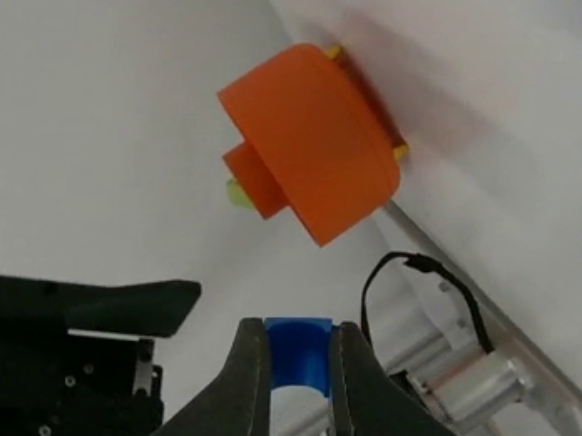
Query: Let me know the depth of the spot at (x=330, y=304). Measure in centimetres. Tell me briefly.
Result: About 94.3 cm from the camera.
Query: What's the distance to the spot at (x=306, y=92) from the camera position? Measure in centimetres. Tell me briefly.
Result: The depth is 46.6 cm.
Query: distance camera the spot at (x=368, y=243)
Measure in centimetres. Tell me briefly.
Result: Depth: 91.3 cm.
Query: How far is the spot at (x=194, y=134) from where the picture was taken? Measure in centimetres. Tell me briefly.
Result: Looks like 76.4 cm.
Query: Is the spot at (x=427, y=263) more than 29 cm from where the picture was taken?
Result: Yes
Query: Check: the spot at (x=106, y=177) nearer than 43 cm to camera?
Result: No
